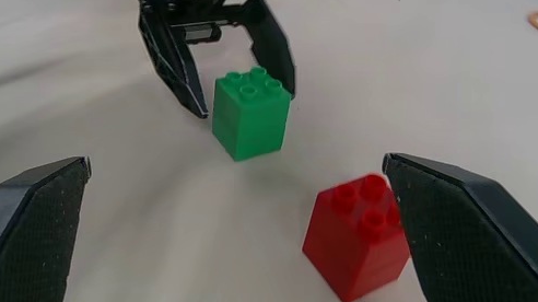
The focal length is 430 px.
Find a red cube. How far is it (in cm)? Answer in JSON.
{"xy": [357, 235], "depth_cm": 16.4}
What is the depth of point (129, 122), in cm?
27.2
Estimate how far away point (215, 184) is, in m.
0.234
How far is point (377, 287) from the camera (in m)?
0.183
